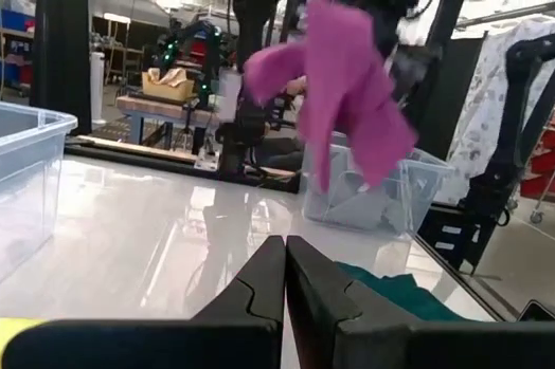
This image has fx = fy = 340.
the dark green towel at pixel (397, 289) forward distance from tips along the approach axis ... 0.242 m
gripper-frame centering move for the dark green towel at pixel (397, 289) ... right by 0.155 m, down by 0.186 m
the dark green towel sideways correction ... right by 0.155 m
